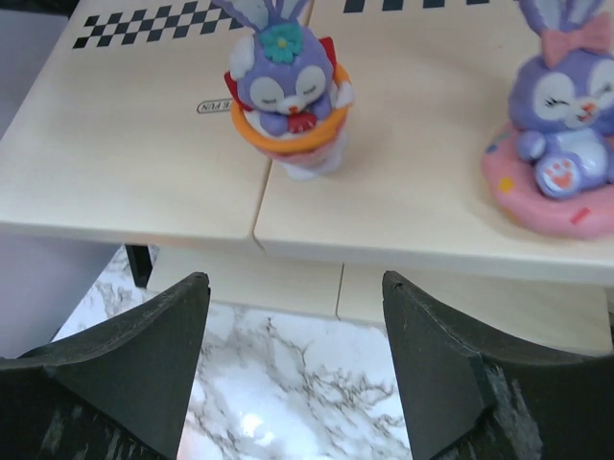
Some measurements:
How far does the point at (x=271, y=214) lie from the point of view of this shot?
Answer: 192mm
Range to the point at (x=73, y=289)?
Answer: 513mm
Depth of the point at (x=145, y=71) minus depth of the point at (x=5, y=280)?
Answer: -166mm
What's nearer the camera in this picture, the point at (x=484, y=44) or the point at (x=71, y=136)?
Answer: the point at (x=484, y=44)
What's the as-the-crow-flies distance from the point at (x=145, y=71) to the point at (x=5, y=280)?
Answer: 340mm
